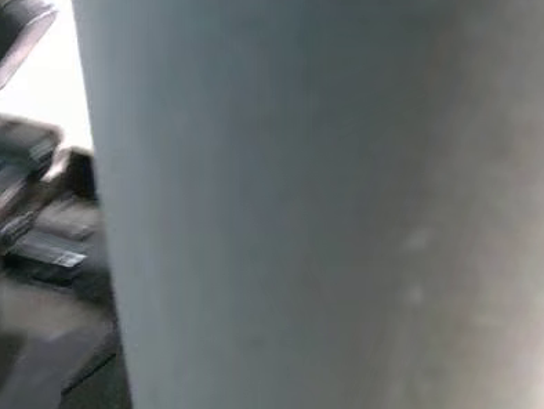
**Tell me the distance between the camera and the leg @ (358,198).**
The depth at the leg @ (358,198) is 4.0 cm.

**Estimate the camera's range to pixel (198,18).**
Pixel (198,18) sits 3.9 cm from the camera.

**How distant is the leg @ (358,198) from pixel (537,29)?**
In the real scene, pixel (537,29) and the leg @ (358,198) are separated by 1.6 cm, point to point.

